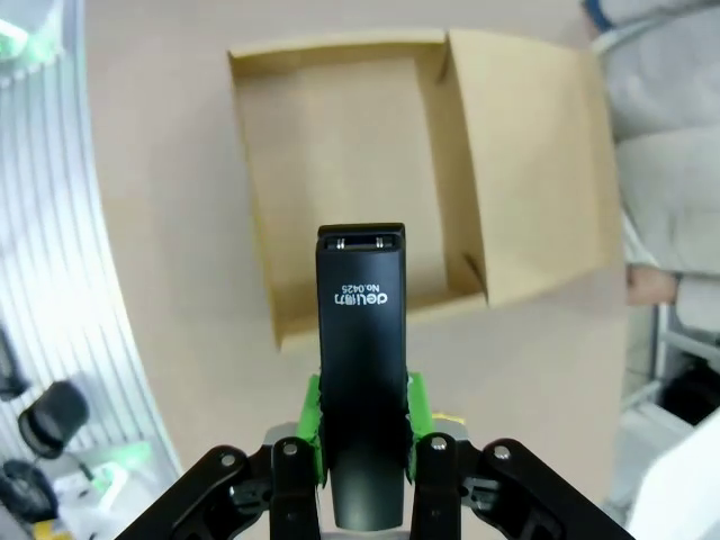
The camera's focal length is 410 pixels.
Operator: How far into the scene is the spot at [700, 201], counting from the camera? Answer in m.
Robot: 0.370 meters
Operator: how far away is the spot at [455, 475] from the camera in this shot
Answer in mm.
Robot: 89 millimeters
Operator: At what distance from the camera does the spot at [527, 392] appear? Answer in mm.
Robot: 469 millimeters
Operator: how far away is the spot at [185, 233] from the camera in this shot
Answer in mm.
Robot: 367 millimeters
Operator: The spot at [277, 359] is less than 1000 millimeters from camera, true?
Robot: yes
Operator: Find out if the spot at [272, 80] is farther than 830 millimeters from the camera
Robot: no
